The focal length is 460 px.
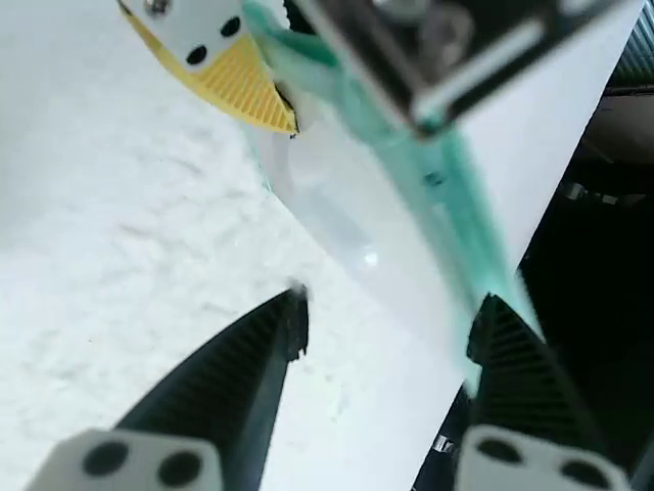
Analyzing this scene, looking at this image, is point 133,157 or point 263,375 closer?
point 263,375

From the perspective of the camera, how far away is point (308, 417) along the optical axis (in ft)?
1.284

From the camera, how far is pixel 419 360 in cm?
44.9

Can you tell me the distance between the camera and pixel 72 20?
0.232 meters

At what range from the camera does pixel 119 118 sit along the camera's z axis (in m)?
0.255

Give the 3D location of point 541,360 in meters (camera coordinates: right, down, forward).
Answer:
(0.045, 0.025, 0.102)

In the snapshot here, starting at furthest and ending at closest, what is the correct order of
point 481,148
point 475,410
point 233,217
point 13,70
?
point 481,148, point 233,217, point 13,70, point 475,410

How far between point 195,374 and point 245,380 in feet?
0.036

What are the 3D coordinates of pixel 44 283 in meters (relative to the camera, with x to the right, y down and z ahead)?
(-0.163, 0.021, 0.258)

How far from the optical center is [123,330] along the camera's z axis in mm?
290

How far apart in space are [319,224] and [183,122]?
121mm

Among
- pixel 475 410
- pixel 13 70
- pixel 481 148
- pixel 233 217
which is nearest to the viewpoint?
pixel 475 410

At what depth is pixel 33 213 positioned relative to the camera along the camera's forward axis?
24.6 cm

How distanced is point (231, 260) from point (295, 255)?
5.0 centimetres

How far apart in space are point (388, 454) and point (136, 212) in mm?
341

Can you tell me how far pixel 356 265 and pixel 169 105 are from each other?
184 mm

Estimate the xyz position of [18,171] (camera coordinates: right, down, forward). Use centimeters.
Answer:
(-16.4, -3.8, 23.8)

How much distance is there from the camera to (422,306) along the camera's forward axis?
0.431m

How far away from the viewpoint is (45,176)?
0.244 m

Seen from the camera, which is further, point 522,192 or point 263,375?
point 522,192

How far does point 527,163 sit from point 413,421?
0.927ft

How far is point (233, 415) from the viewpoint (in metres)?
0.091

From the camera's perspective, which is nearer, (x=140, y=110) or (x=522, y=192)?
(x=140, y=110)
